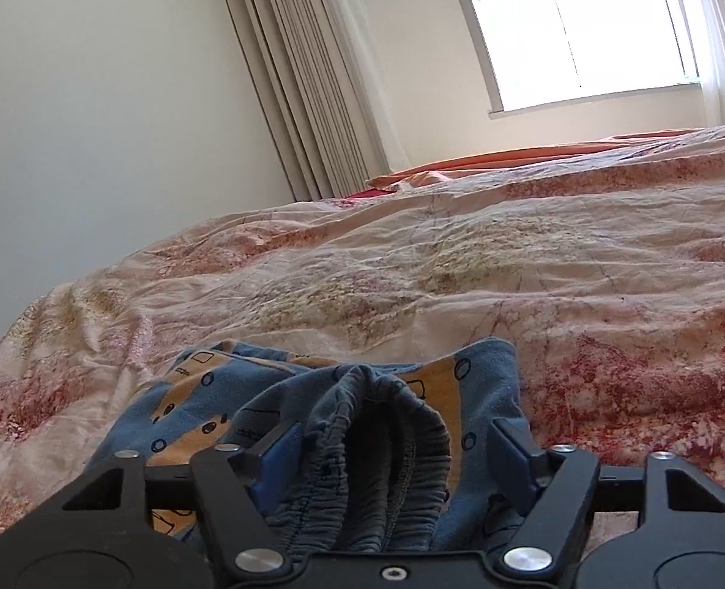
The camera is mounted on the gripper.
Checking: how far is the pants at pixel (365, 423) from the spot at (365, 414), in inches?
0.1in
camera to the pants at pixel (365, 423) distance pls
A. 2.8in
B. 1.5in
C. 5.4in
C.
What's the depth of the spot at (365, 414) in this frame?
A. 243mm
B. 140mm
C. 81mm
B.
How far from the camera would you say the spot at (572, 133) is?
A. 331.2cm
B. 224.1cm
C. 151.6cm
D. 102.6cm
B.
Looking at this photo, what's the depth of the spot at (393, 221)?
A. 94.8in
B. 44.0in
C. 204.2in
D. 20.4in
D.
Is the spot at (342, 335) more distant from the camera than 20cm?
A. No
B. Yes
B.
